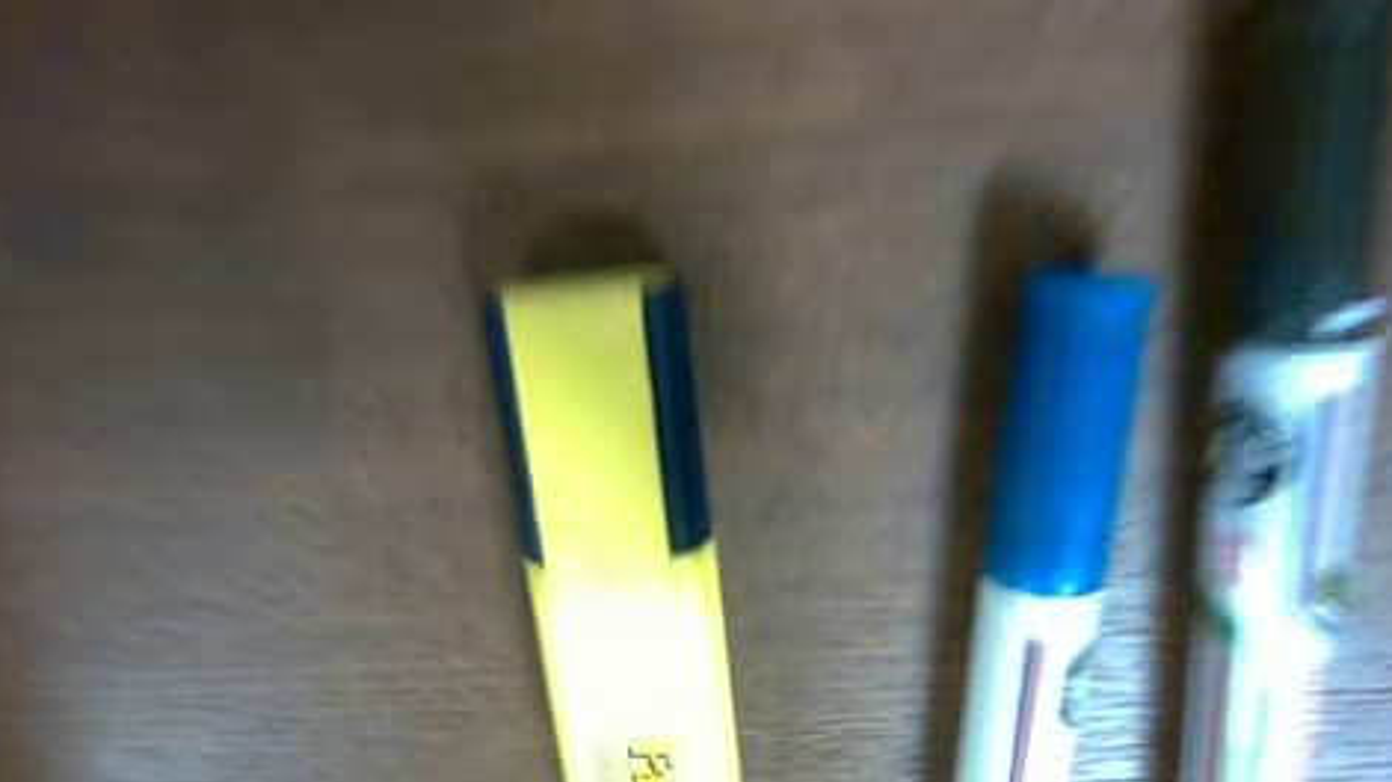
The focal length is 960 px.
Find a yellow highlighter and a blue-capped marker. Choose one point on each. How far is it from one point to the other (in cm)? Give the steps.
Yellow highlighter: pixel (587, 327), depth ~ 10.8 cm
Blue-capped marker: pixel (1082, 309), depth ~ 10.7 cm
Offset in the image plane ~ 5.5 cm
Depth offset = 10.8 - 10.7 = 0.1 cm
Distance = sqrt(offset in the image plane**2 + depth offset**2) = sqrt(5.5**2 + 0.1**2) = 5.5 cm
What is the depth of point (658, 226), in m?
0.119
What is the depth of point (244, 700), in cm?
14.9
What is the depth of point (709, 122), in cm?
11.4
